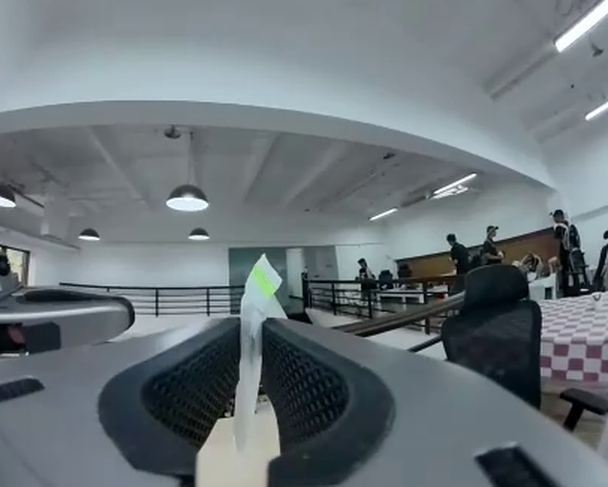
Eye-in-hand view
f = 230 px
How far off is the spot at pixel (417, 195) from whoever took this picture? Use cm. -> I'd estimate 609 cm.
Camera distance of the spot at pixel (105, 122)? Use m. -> 0.88 m from the camera.
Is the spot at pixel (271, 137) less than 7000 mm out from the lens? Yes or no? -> Yes
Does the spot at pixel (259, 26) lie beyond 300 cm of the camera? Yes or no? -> No
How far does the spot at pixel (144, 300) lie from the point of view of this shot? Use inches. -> Approximately 221 in.
